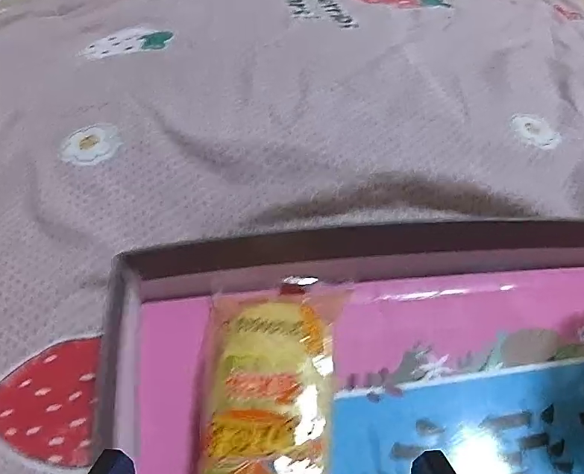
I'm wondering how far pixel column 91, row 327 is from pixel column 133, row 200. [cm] Roughly 6.8 cm
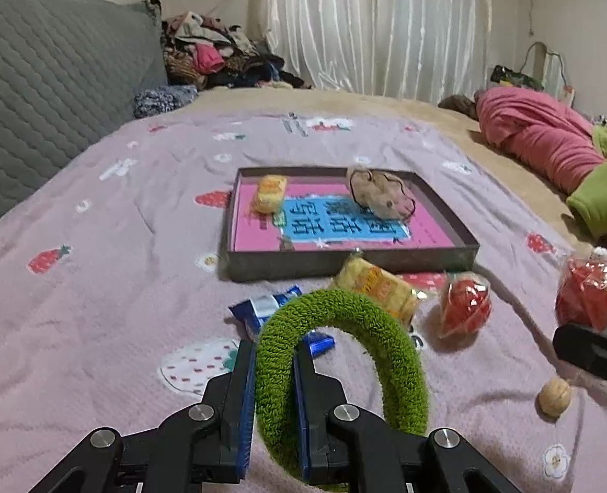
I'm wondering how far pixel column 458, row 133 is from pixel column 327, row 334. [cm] Roughly 107.5 cm
